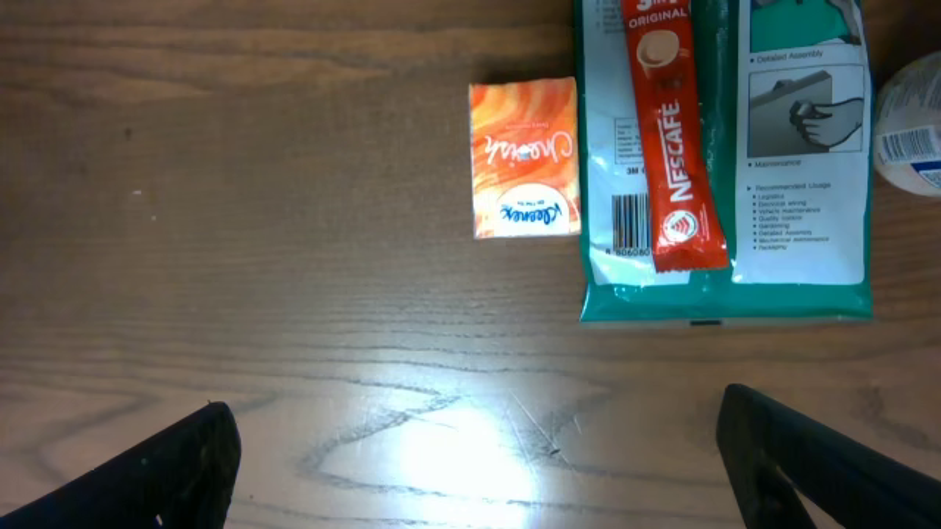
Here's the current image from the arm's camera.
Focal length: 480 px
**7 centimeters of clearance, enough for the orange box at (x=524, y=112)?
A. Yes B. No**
A

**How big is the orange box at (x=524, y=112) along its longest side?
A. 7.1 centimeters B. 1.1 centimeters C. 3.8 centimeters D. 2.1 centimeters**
A

